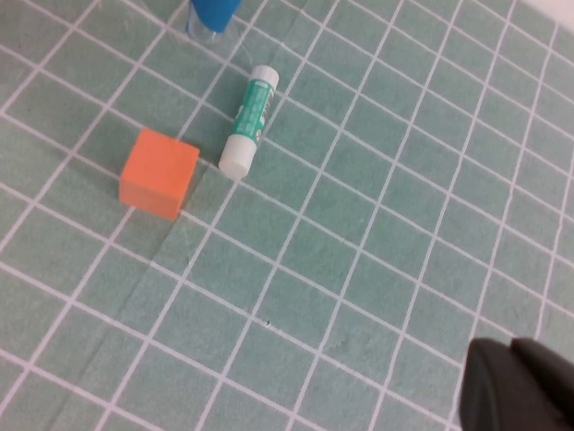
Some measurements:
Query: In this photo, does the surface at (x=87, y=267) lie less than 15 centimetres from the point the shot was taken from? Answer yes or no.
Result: no
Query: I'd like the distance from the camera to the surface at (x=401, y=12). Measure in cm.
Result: about 49.4 centimetres
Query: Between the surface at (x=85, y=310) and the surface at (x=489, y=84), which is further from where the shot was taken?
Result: the surface at (x=489, y=84)
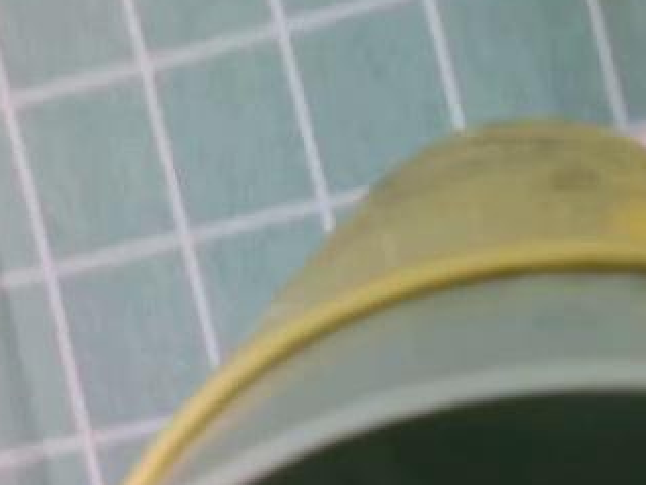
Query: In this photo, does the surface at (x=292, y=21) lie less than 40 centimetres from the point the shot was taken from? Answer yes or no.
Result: yes
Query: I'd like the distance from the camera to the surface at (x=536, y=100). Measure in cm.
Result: about 29.9 centimetres
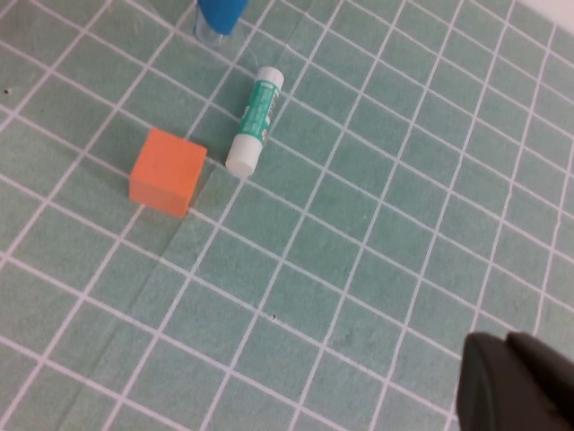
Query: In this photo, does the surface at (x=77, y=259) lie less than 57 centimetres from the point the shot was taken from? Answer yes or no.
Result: yes
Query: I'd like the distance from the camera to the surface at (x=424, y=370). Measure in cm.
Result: about 37.1 centimetres
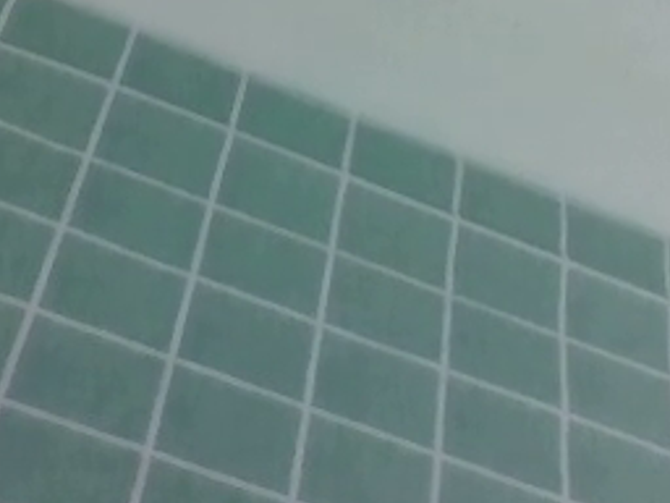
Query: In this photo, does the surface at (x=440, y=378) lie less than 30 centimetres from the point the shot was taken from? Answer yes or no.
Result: no
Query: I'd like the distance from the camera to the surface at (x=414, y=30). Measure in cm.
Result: about 64.6 centimetres
